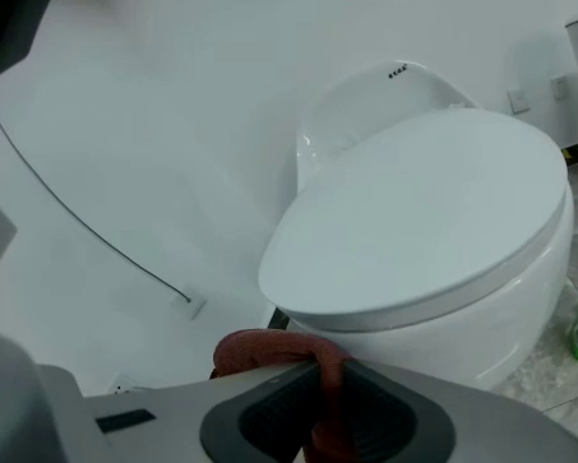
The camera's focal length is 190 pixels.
the spot at pixel <398, 249> depth from viewpoint (millimeters):
87
the toilet at <439, 221> distance to camera (millimeters):
80
farther item, the spot at pixel <239, 336> vs the spot at pixel <192, 222>:
spot at pixel <192, 222>
